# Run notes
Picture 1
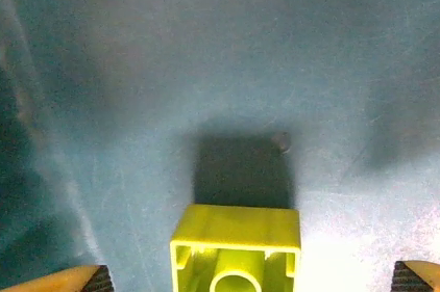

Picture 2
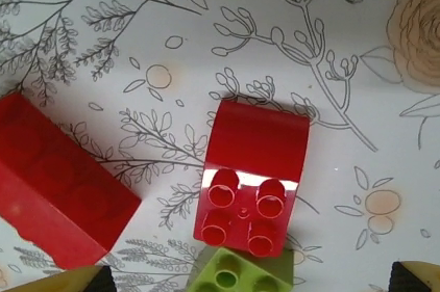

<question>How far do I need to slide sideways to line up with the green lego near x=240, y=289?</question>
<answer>left: 0.4 cm</answer>
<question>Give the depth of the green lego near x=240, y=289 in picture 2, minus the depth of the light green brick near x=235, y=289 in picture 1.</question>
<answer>4.0 cm</answer>
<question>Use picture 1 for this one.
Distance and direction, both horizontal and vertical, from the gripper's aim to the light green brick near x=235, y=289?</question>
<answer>left: 0.5 cm, then down: 1.5 cm</answer>
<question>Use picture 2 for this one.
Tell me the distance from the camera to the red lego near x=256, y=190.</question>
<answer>13.3 cm</answer>
